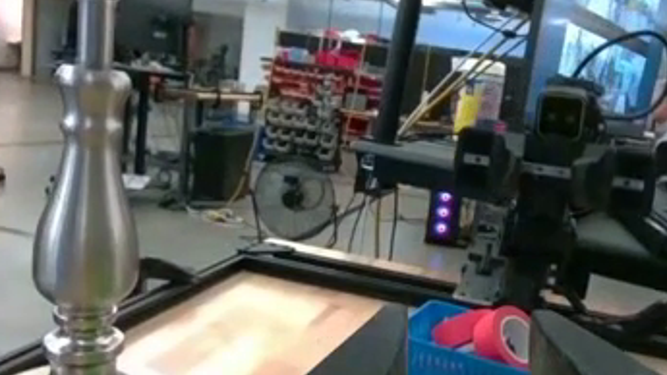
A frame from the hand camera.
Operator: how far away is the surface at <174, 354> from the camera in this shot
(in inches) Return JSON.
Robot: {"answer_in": 20.6}
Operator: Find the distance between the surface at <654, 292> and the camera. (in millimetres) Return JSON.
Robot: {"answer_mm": 803}
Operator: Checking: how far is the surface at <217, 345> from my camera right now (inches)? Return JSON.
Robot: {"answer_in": 21.4}
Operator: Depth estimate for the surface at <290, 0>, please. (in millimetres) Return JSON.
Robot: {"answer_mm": 4333}
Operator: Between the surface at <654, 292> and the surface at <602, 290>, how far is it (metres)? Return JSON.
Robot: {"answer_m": 0.070}
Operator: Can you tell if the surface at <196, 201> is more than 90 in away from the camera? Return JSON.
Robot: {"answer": true}
